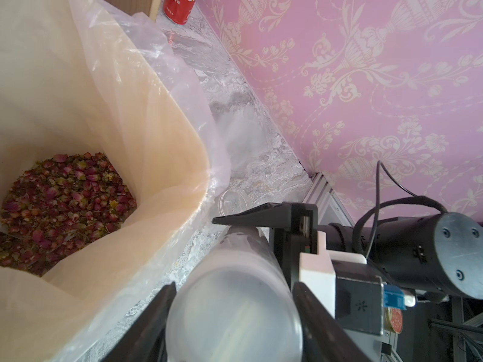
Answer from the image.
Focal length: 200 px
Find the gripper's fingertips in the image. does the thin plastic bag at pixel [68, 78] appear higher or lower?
higher
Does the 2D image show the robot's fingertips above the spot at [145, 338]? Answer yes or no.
yes
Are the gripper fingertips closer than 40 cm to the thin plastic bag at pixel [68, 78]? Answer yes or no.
yes
